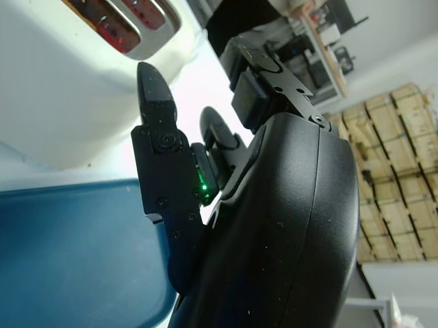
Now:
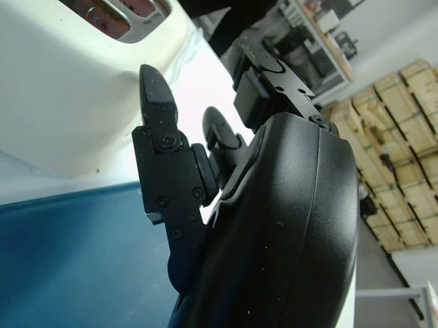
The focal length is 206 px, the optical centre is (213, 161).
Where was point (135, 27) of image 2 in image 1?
[145, 41]
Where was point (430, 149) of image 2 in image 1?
[410, 170]
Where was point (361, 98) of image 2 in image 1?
[351, 114]
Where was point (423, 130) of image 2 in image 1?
[405, 151]
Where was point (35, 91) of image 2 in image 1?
[41, 92]
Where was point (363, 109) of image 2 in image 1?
[351, 125]
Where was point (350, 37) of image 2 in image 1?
[348, 53]
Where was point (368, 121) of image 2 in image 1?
[355, 137]
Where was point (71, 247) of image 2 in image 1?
[57, 238]
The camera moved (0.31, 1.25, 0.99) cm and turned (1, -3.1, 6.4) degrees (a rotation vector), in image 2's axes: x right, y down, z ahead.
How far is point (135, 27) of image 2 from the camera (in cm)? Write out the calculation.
Same point in image 1: (145, 41)
Lens distortion: small
With the camera's turn undone = (145, 41) rotated by (-1, 3.1, -6.4) degrees = (145, 55)
Shift in y = 55 - 27 = 28 px
Pixels from centre = 55 - 161 = -106 px
Depth = (focal length * move down - pixels from centre * move ahead) / shift = (206 * 1.25 - (-106) * 0.99) / 28 = (257.5 - (-104.94)) / 28 = 362.44 / 28 = 12.9 cm
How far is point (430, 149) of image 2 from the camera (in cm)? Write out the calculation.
Same point in image 1: (410, 170)
Lens distortion: too large to triangulate
Depth by eye: about 218.8 cm
